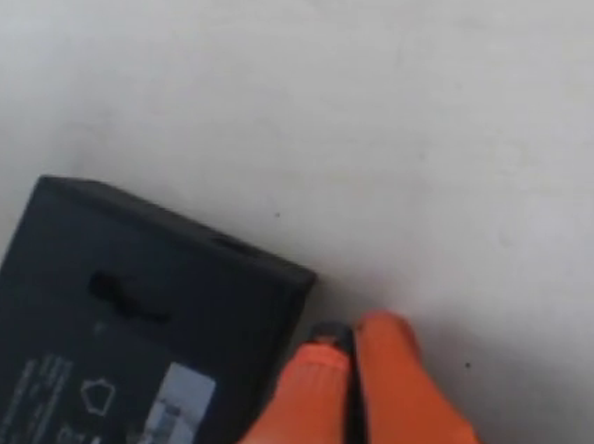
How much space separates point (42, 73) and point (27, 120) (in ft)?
0.034

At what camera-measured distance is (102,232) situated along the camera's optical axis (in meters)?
0.121

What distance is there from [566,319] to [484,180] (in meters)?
0.030

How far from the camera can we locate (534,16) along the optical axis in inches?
5.11

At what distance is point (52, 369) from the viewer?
0.122 meters

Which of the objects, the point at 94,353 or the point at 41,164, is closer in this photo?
the point at 94,353

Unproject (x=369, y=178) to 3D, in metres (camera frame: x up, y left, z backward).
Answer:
(0.009, -0.014, -0.135)

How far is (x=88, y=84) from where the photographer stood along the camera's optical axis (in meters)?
0.145

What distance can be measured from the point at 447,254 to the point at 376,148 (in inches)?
0.99

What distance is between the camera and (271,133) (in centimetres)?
13.8

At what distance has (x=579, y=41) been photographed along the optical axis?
5.05 inches

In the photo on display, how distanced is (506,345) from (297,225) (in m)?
0.047

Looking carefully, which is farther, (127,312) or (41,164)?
(41,164)

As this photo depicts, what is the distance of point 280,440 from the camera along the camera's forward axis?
0.264ft

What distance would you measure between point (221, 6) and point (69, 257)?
0.191ft

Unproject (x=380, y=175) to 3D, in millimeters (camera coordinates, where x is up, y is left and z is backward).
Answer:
(9, -17, -135)

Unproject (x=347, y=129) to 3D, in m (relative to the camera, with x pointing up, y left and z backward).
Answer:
(0.019, -0.010, -0.136)

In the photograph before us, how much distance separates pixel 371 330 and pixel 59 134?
0.261ft

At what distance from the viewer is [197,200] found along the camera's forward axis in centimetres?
14.1

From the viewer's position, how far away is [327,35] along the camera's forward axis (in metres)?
0.137
